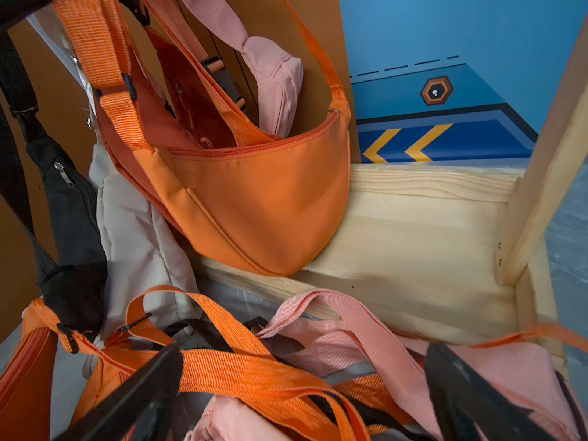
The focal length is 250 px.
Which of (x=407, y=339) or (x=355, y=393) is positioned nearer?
(x=407, y=339)

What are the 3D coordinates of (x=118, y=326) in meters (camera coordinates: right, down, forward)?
(-0.189, 0.107, 0.277)

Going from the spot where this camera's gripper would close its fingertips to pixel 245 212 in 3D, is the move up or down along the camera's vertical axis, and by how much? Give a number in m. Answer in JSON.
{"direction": "up", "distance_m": 0.058}

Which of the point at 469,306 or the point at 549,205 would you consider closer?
the point at 549,205

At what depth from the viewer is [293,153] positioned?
314 mm

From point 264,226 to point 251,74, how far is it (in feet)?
0.687

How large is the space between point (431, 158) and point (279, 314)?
405 mm

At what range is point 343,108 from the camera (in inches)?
13.91

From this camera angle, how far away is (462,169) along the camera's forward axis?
13.39 inches

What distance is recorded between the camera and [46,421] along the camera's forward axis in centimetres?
25.5

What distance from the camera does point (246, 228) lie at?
0.305 meters

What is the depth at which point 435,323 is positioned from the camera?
231 millimetres

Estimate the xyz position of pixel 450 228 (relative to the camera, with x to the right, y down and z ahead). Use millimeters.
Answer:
(223, 10, 342)

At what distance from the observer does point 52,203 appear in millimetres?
375

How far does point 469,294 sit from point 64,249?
53.2 centimetres

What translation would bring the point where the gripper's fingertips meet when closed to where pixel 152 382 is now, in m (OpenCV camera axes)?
(-0.049, -0.002, -0.016)

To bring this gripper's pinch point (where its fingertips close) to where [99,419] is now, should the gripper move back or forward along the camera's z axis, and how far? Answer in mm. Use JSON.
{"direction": "back", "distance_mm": 33}

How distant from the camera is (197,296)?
0.276 metres

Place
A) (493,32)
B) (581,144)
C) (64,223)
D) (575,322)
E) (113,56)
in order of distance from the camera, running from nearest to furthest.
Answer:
1. (581,144)
2. (113,56)
3. (575,322)
4. (493,32)
5. (64,223)

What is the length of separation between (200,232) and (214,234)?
1.5 cm

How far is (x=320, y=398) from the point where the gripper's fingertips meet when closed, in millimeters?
156

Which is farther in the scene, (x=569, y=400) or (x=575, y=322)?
(x=575, y=322)

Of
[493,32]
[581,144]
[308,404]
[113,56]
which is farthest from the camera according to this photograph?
[493,32]

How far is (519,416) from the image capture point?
0.059 metres

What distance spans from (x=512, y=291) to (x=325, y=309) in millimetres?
211

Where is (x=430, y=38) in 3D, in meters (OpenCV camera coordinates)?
(0.200, -0.248, 0.347)

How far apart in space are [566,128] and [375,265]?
0.766 ft
